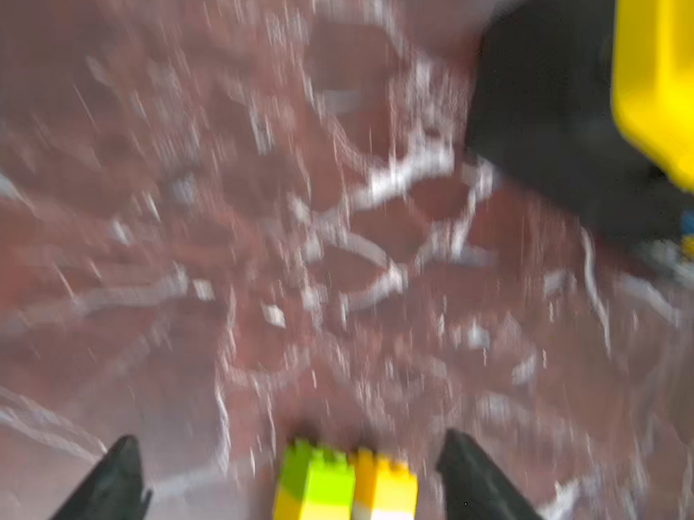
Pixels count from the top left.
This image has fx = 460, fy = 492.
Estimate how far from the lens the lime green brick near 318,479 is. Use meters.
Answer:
roughly 0.261 meters
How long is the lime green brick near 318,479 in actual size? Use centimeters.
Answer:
roughly 4.2 centimeters
